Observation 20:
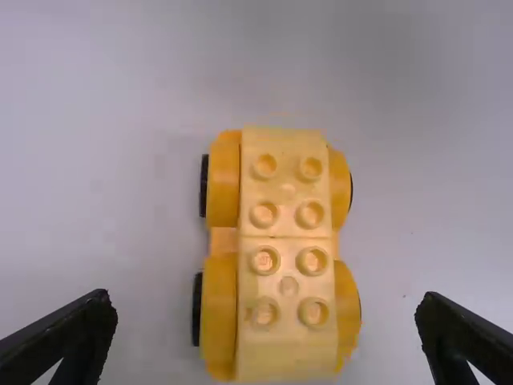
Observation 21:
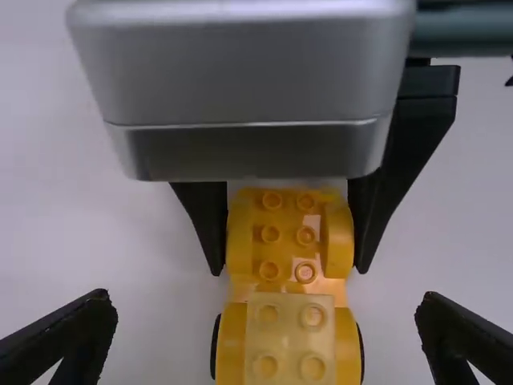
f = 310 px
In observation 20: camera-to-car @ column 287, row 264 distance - 4.0 in
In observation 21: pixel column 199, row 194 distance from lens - 4.7 in
